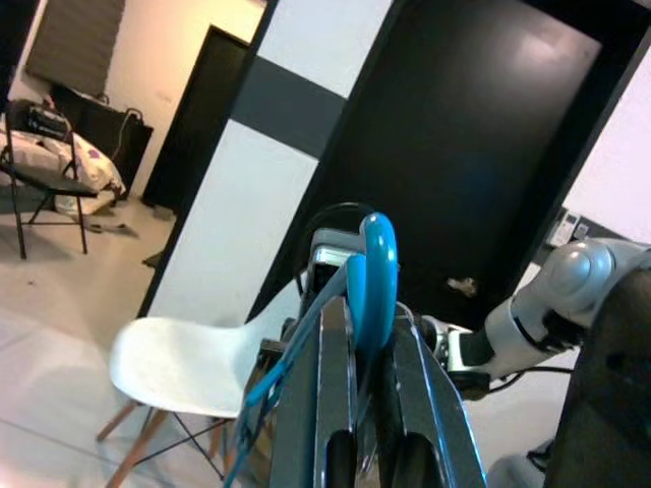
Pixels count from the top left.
Give me the range from the camera to the spot at pixel (327,344). I need it in cm. Around 8.1 cm.
Which of the spot at pixel (335,252) and the spot at pixel (549,42) is the camera farther from? The spot at pixel (549,42).
Report the point-to-point distance between the spot at pixel (549,42) and the spot at pixel (598,323). I need it in cm. Around 131.1 cm.
Estimate the true distance between the spot at pixel (383,331) and the spot at pixel (335,252). I need it in cm. Around 16.1 cm.
Is the spot at pixel (361,280) in excess of 4 cm from the lens? Reply YES or NO. YES.
Is the spot at pixel (390,276) at a shallower depth than the spot at pixel (598,323)? Reply YES or NO. YES.
Depth estimate for the spot at pixel (383,331), please. I need it in cm. Around 8.3 cm.
